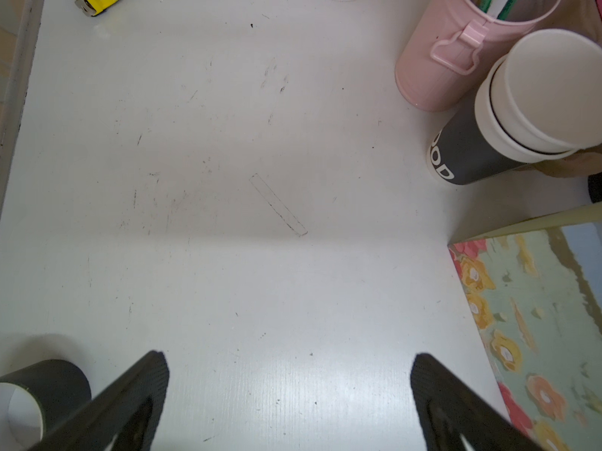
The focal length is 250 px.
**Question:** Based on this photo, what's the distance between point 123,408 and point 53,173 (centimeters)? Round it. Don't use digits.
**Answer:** thirty-four centimetres

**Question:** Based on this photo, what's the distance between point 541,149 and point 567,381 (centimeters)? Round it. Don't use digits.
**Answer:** sixteen centimetres

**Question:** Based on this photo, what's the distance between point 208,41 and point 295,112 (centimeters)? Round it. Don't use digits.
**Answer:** fifteen centimetres

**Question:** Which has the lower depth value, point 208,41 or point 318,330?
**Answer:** point 318,330

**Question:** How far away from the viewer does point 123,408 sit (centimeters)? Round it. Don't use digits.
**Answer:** seven centimetres

